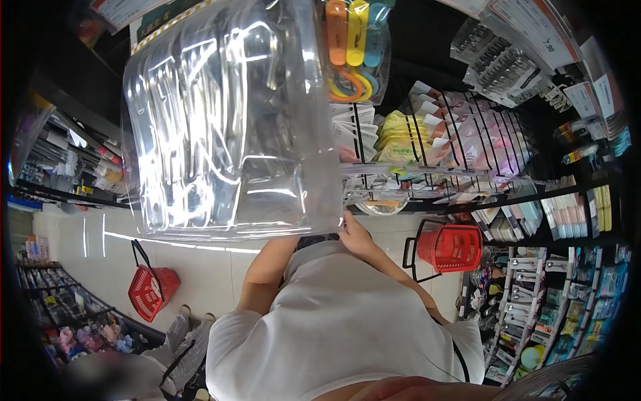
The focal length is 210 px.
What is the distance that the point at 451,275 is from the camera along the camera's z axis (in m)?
1.555

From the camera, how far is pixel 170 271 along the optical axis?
1.205 metres

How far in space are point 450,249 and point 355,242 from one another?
157.2 cm

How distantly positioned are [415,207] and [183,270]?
1944 mm

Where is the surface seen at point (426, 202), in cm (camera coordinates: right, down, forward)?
(74.3, 2.6, 135.7)

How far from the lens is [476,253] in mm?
1282

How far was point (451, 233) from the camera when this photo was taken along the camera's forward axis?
1530mm

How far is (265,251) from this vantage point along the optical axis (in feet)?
1.312

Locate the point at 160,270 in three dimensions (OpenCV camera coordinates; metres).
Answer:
(-1.218, 0.536, 1.097)

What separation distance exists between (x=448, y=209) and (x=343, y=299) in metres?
1.493

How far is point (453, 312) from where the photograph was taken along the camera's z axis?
5.145 ft

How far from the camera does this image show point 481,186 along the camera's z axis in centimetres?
75.2

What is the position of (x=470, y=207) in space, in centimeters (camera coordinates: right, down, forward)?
(111.4, 6.4, 126.8)

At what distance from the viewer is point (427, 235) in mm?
1335

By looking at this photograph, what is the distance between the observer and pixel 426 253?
134.3 cm
